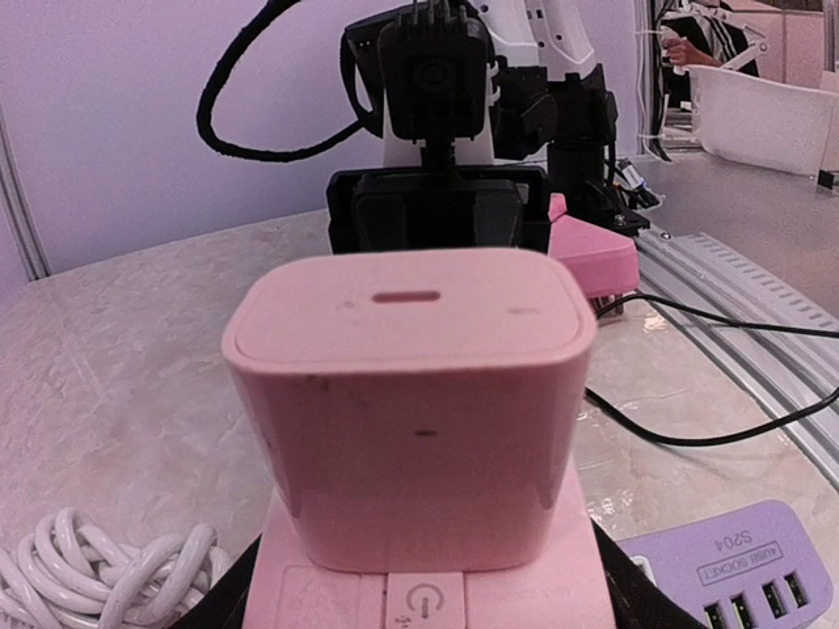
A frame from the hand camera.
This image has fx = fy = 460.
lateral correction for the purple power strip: right
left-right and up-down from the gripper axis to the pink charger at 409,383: 0.1in left and 2.4in up
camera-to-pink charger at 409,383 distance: 1.8in
